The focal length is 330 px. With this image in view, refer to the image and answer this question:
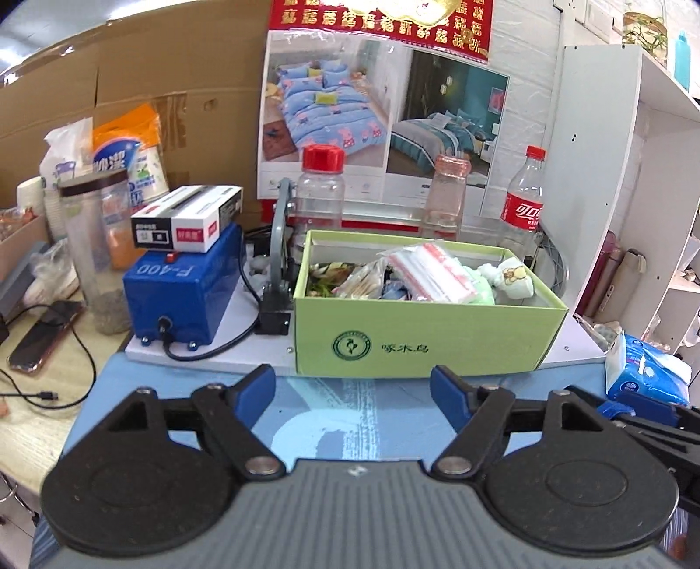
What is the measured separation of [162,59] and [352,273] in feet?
1.557

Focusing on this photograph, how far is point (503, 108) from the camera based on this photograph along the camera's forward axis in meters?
0.471

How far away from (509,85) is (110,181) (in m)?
0.625

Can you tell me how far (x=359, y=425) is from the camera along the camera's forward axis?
0.282 m

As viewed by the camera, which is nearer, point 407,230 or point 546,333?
point 546,333

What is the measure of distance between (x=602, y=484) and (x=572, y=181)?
1.890ft

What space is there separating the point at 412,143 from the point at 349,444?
0.454 m

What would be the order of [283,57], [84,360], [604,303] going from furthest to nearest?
[604,303], [283,57], [84,360]

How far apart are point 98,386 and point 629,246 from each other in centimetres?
104.3

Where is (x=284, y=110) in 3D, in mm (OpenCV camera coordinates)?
(-116, -275, 432)

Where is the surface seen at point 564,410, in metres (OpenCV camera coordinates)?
(0.064, 0.037, 0.082)

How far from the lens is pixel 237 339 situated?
331mm

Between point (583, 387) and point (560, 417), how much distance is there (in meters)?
0.361

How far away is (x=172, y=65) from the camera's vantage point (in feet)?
1.201

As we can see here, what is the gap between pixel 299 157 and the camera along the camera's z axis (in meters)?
0.476

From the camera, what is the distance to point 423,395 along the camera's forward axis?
317 mm

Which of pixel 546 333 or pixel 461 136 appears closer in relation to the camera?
pixel 546 333

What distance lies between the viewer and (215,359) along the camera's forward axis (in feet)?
1.012

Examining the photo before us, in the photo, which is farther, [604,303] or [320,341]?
[604,303]

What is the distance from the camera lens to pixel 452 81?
44.1 cm

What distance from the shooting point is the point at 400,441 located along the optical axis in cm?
27.0

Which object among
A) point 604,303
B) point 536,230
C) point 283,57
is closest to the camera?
point 283,57

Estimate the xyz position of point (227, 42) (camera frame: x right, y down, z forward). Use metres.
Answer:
(-0.208, -0.388, 0.366)
